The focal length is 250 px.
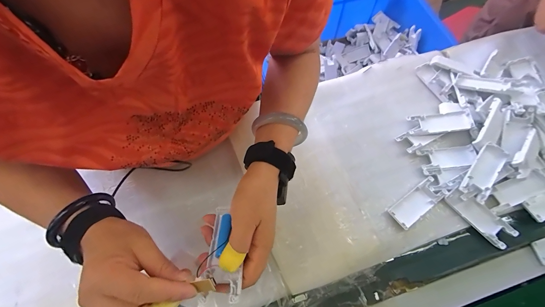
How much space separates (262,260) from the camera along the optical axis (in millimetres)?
253

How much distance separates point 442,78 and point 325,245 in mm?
421

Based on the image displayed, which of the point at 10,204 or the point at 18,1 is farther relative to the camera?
the point at 10,204

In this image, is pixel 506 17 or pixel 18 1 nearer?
pixel 18 1

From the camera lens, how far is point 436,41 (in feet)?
2.37

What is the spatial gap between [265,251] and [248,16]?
0.706 feet

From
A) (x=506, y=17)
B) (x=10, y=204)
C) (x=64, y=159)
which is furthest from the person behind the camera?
(x=506, y=17)

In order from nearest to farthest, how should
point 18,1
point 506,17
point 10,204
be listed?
point 18,1
point 10,204
point 506,17

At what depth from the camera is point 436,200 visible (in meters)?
0.42

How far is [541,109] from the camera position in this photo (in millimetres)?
427

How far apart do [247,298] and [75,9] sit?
38.8 centimetres

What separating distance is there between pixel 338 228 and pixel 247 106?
0.26 m

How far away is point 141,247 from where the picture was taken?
0.24 m

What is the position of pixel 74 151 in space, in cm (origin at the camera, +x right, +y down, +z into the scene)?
(-18.3, -0.2, 22.8)

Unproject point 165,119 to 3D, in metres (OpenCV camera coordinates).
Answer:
(-0.112, -0.035, 0.259)

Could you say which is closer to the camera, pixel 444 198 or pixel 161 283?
pixel 161 283

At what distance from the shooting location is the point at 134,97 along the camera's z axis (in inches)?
8.70

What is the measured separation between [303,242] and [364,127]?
0.816 ft

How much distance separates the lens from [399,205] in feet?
1.39

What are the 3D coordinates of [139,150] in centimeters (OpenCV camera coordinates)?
(-14.5, -0.4, 26.9)

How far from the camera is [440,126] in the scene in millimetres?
461

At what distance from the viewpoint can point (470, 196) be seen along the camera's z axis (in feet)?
1.35

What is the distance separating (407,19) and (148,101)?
0.87 meters
